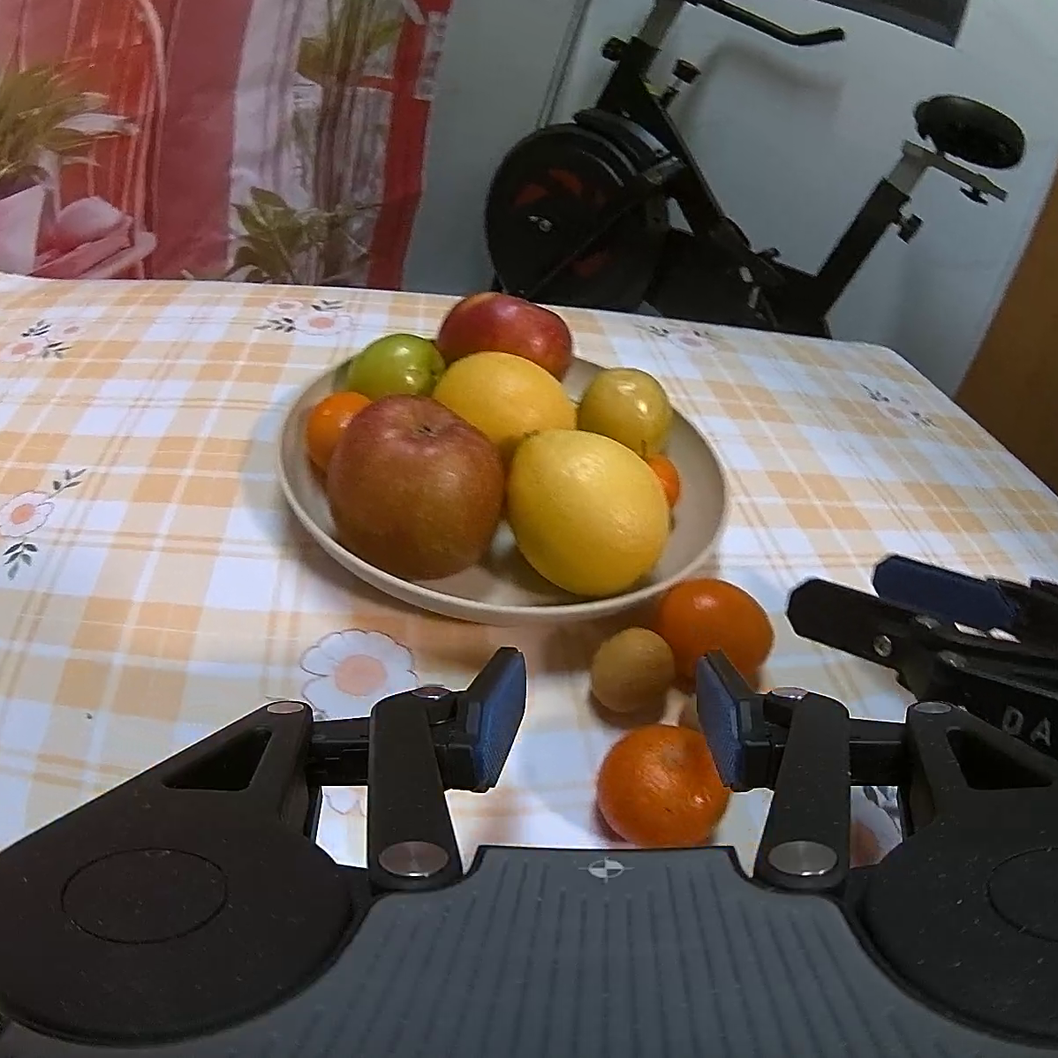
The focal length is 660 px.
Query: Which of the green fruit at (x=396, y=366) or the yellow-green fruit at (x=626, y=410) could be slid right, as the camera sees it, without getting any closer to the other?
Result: The yellow-green fruit.
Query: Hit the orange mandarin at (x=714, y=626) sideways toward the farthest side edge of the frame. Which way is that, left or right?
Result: Left.
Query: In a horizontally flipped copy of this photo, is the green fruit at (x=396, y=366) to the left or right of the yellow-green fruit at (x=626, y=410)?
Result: Right.
